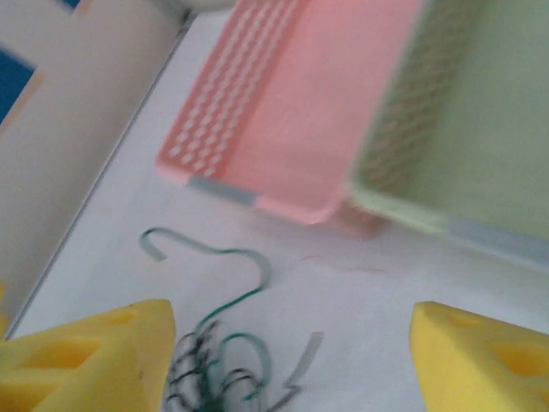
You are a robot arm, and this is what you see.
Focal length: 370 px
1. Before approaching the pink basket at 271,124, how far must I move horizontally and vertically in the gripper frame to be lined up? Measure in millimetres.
Left 21 mm and down 49 mm.
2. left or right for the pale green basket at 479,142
Right.
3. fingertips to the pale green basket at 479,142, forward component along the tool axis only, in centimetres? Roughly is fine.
Approx. 19 cm.
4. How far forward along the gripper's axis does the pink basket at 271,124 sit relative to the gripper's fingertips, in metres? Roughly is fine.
Approx. 0.32 m.
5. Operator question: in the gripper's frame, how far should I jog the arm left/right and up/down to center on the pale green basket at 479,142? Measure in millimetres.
Right 137 mm and down 20 mm.
